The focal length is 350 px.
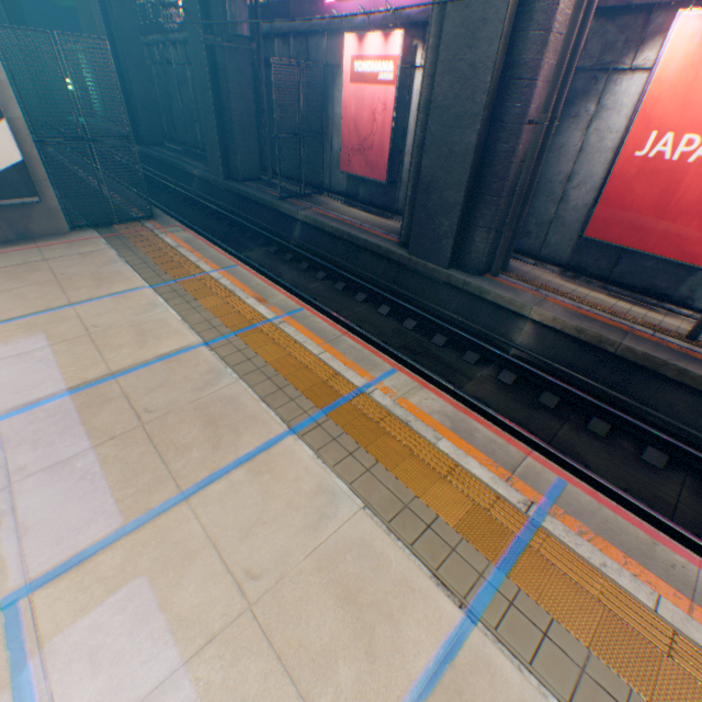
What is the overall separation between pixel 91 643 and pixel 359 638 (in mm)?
2376

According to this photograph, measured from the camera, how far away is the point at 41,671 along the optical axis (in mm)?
2939

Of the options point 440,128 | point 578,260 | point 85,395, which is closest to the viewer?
point 85,395

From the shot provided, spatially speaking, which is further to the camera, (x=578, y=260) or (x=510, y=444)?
(x=578, y=260)

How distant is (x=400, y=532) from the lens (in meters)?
4.07

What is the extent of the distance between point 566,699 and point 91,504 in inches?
203

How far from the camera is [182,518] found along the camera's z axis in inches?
159

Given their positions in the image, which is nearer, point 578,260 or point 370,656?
point 370,656

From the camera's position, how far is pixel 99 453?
4.66 meters

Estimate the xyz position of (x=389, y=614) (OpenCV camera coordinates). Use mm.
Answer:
(377, 2556, 3400)

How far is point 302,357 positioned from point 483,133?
704 centimetres

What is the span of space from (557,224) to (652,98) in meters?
3.26

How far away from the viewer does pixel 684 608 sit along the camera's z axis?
3.63 m

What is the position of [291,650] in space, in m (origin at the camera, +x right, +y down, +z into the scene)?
(-0.53, 2.68, 3.14)

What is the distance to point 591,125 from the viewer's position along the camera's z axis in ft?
29.1

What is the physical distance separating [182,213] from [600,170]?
1720cm

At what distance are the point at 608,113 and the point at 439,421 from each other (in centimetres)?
899

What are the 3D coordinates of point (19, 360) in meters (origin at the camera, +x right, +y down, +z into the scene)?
(-5.73, 0.16, 6.07)

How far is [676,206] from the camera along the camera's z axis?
25.7ft

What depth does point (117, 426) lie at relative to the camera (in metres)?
5.05

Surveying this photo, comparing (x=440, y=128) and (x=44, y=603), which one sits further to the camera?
(x=440, y=128)

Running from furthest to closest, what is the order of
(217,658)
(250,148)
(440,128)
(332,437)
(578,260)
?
(250,148)
(578,260)
(440,128)
(332,437)
(217,658)

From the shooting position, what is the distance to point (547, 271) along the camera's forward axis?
10773 mm
